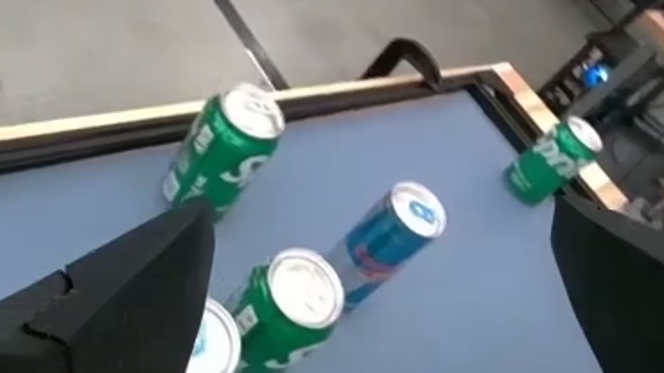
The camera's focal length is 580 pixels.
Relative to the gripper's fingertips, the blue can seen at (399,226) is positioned 1.6 inches right, 6.9 inches down and 11.7 inches forward.
